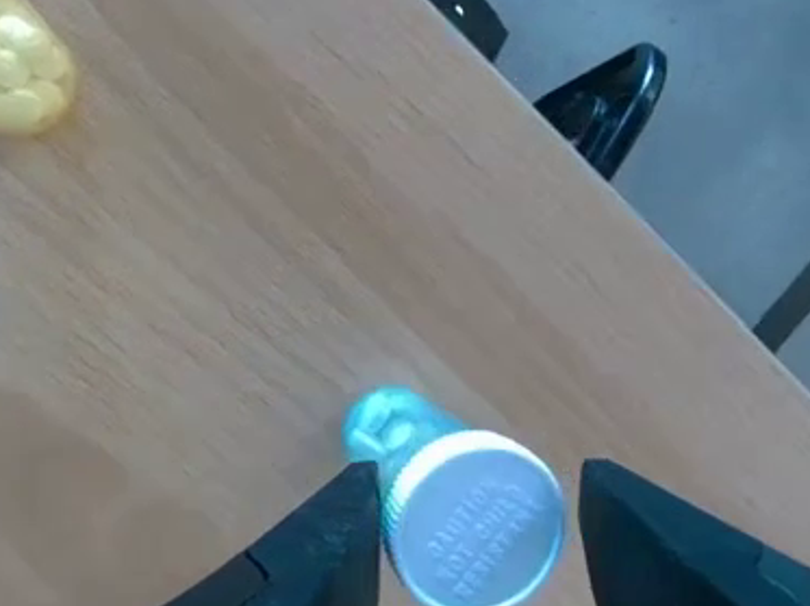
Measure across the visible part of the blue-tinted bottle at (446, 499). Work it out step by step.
True span: about 2.3 cm
Endpoints: (405, 584), (480, 430)
Span in the image = sqrt((480 - 405)^2 + (584 - 430)^2) = 171 px
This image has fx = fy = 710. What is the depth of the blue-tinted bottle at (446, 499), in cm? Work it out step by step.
Depth = focal length * true span / span in the image = 710 * 2.3 / 171 = 9.5 cm
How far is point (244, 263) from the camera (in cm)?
15.3
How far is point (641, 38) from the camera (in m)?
1.155
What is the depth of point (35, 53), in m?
0.128
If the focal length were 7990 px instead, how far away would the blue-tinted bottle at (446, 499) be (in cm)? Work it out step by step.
Depth = focal length * true span / span in the image = 7990 * 2.3 / 171 = 107.5 cm
